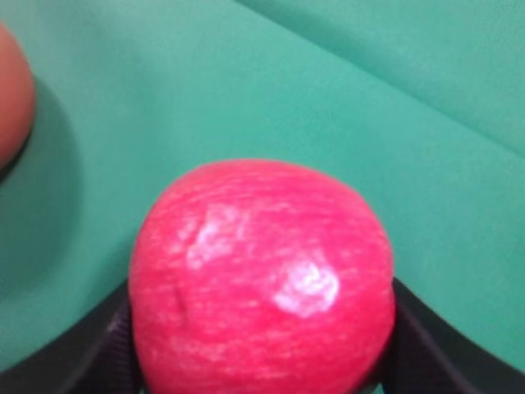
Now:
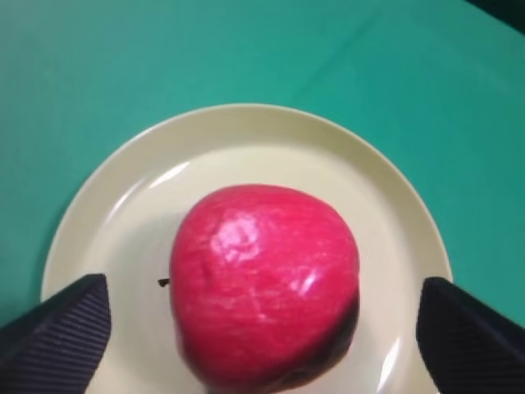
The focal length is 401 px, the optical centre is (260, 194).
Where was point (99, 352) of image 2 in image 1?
on the gripper
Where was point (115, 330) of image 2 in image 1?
on the gripper
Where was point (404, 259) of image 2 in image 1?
out of view
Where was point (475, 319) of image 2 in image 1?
on the gripper
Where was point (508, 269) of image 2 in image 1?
out of view
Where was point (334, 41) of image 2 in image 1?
out of view
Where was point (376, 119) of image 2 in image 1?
out of view
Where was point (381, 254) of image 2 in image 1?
out of view
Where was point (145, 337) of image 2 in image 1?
out of view
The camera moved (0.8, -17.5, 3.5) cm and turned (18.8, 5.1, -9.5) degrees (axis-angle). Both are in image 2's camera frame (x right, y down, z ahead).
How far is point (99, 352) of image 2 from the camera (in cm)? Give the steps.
In image 1: it moves with the camera, so can't triangulate
Depth by eye ≈ 10.5 cm
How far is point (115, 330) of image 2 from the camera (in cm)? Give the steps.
In image 1: it moves with the camera, so can't triangulate
Depth by eye ≈ 11.2 cm
